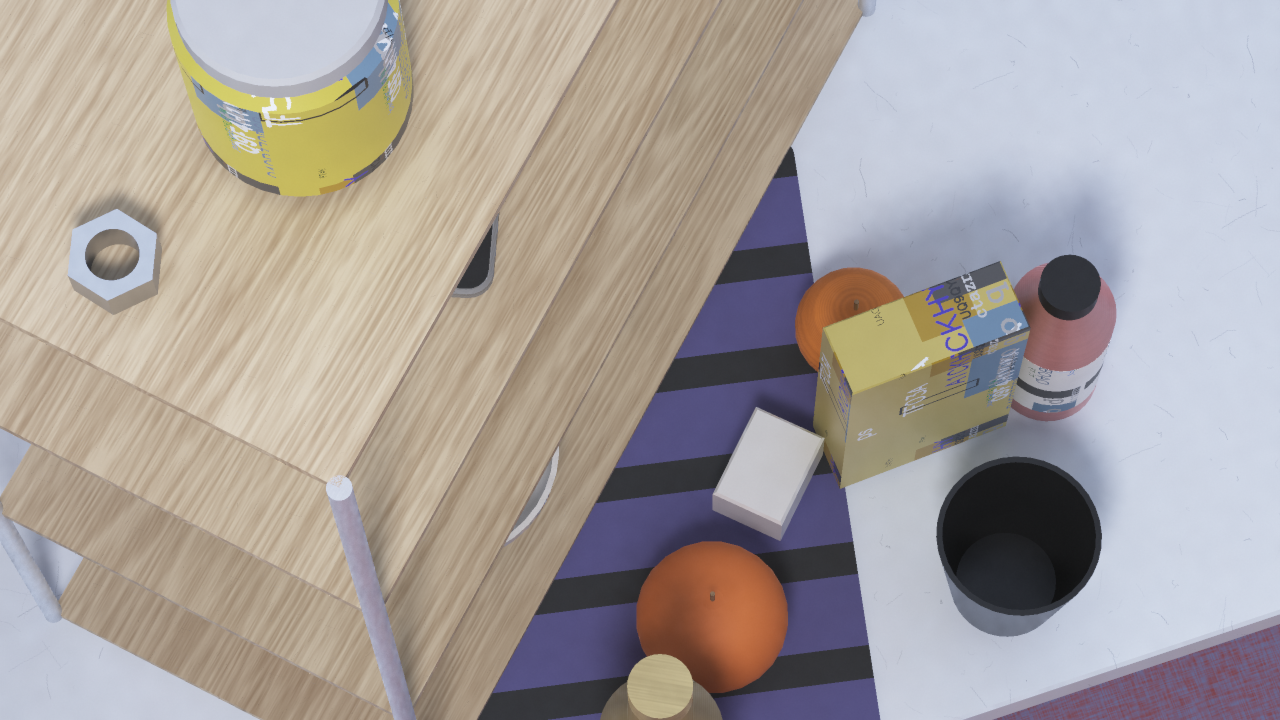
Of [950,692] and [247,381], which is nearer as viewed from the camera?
[247,381]

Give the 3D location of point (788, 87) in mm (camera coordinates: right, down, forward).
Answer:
(80, -147, 2150)

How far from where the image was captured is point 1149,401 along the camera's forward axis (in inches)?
82.58

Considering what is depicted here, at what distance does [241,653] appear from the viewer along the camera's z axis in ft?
6.738

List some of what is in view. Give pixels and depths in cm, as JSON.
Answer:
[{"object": "block", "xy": [768, 473], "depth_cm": 205.2}, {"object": "cup", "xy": [1016, 543], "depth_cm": 206.9}]

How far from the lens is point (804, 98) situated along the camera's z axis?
2.148 metres

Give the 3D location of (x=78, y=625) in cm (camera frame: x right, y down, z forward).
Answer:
(-29.0, 13.7, 206.3)

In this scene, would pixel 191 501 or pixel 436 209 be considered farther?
pixel 191 501

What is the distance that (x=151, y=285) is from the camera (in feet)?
4.947

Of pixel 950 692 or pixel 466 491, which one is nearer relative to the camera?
pixel 466 491

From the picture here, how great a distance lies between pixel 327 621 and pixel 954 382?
13.43 inches

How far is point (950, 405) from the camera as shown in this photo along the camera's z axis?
6.609 ft

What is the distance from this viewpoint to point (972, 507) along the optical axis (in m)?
2.027

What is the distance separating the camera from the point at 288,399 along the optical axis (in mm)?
1505

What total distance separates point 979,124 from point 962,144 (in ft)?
0.049

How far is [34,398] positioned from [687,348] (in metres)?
0.494

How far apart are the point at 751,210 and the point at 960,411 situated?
17.7cm

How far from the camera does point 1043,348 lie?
1999mm
